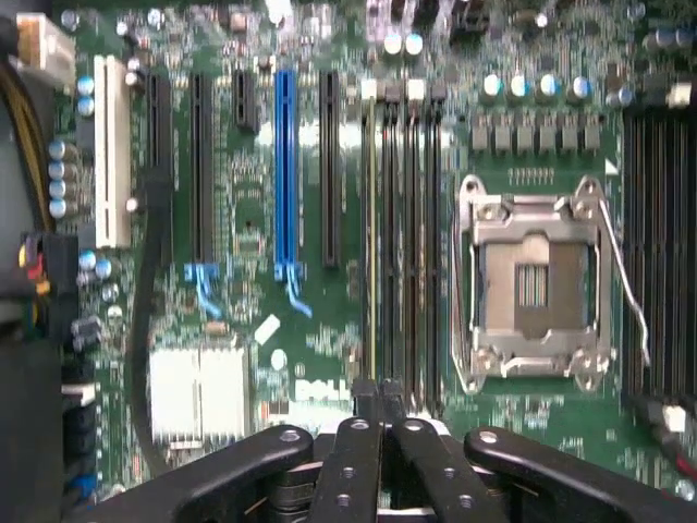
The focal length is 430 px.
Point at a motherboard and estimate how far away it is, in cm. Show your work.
Location: (395, 179)
Opposite edges: (82, 250), (641, 246)
Apparent size = √((641 − 82)² + (250 − 246)²) = 559 px
Real size ≈ 26.5 cm
Distance from the camera = focal length × real size / apparent size = 430 × 26.5 / 559 = 20.4 cm
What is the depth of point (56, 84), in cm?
20.0
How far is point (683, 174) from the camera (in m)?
0.200
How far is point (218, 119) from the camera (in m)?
0.206
